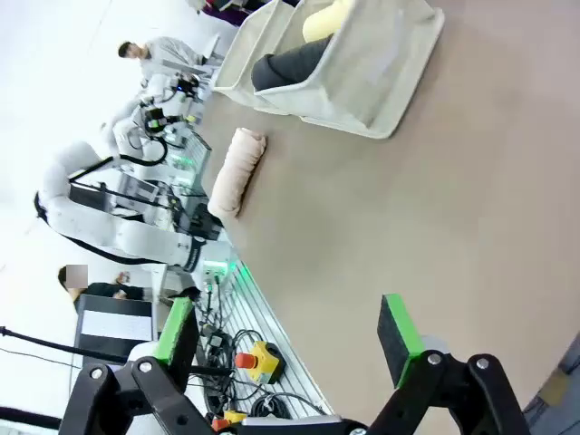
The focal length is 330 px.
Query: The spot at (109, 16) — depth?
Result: 4.092 m.
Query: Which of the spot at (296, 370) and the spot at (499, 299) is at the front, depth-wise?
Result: The spot at (499, 299).
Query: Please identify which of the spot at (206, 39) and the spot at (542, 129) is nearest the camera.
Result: The spot at (542, 129).
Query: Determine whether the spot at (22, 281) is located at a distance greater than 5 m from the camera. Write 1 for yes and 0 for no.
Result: 0
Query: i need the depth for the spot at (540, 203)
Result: 0.225 m.
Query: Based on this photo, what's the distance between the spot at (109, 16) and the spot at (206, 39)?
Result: 1.854 m.
